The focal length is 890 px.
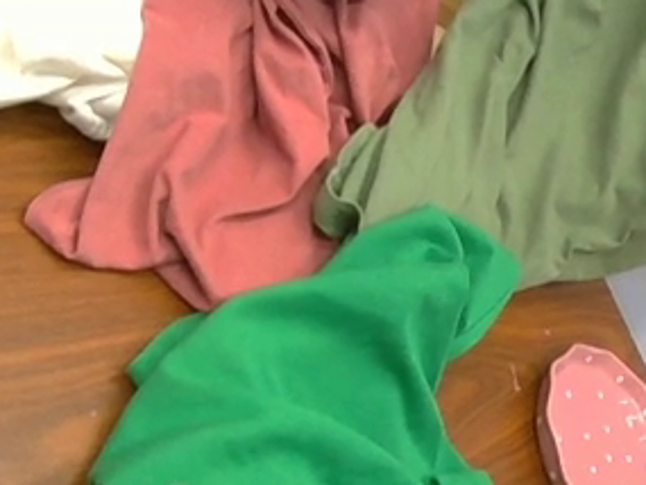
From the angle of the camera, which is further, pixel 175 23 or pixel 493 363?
pixel 493 363

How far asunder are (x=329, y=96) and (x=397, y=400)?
0.212m

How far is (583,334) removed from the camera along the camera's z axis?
791 mm

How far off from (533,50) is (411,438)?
13.08 inches

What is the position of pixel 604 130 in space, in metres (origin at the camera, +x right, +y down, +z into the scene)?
(0.236, -0.095, 0.735)

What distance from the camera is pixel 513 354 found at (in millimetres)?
699

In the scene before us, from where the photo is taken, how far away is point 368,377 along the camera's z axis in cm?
52.5

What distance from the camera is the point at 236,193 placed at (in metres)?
0.543

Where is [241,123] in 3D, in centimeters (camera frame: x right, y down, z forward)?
(-4.6, -7.0, 56.3)

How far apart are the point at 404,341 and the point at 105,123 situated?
20.1 cm

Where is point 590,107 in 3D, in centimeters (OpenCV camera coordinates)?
(22.4, -11.4, 73.6)

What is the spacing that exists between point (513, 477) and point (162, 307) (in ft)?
0.928

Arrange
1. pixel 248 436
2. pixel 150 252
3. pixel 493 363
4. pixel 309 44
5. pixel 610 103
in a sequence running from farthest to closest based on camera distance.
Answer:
pixel 610 103 > pixel 493 363 > pixel 309 44 > pixel 150 252 > pixel 248 436

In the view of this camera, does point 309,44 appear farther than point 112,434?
Yes

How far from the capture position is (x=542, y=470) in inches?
25.42

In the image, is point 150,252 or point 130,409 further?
point 150,252

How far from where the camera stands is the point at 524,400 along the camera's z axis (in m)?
0.679

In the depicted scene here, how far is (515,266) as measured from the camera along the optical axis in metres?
0.637

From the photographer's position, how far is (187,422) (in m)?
0.433

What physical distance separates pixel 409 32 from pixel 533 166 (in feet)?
0.493

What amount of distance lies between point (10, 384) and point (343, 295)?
0.176 m

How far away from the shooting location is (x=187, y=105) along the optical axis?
0.524m

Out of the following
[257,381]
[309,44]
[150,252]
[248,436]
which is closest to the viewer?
[248,436]
